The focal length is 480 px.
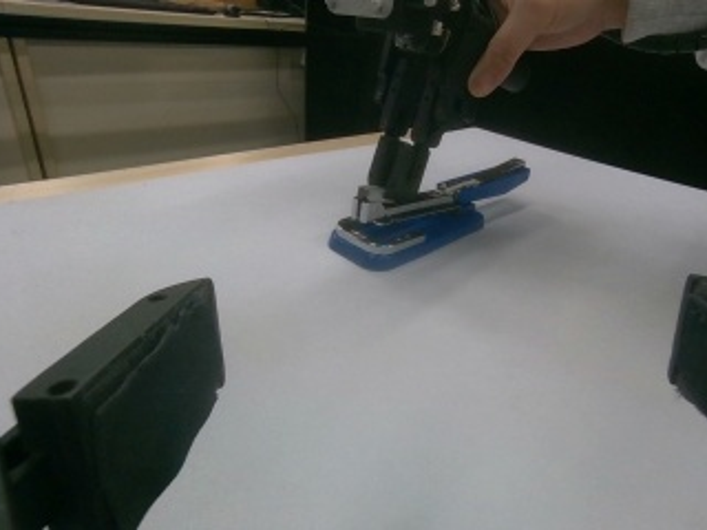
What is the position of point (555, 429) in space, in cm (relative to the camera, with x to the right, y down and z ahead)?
(9.0, 7.4, 20.6)

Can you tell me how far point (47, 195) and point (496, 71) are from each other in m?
0.35

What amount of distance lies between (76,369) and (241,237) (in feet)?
0.96

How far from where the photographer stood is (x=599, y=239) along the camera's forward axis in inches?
15.64

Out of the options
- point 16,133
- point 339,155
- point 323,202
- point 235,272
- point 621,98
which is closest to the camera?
point 235,272

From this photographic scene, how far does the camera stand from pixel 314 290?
0.30 meters

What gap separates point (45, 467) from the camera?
2.41 inches

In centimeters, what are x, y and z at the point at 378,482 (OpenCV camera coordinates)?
(1.0, 8.2, 18.1)

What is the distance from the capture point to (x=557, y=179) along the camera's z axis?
0.54 m

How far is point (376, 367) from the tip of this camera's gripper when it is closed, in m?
0.13

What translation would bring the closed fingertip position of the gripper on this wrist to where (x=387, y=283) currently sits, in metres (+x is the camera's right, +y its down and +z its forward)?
(0.003, 0.005, 0.198)

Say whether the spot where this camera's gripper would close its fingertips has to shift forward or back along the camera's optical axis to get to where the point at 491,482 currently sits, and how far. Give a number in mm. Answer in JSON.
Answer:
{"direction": "forward", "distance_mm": 70}

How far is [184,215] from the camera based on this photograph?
1.242ft

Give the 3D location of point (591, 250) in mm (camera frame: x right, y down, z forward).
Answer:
(194, -12, 375)

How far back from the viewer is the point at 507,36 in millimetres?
285

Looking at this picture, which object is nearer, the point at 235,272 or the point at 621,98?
the point at 235,272

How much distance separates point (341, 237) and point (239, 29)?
4.906 ft

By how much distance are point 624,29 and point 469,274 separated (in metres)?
0.18

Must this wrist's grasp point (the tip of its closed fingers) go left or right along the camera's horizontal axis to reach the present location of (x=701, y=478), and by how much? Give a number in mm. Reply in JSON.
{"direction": "right", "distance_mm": 125}

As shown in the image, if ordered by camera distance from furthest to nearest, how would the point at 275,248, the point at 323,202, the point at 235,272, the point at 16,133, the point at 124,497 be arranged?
the point at 16,133 → the point at 323,202 → the point at 275,248 → the point at 235,272 → the point at 124,497

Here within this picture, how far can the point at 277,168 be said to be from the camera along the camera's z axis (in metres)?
0.49

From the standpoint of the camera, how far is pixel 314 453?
191 mm

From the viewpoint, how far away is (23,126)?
1.37 meters

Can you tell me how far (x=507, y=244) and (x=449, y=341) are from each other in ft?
0.48

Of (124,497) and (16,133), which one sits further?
(16,133)

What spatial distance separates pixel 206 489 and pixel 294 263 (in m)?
0.17

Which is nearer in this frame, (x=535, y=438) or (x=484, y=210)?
(x=535, y=438)
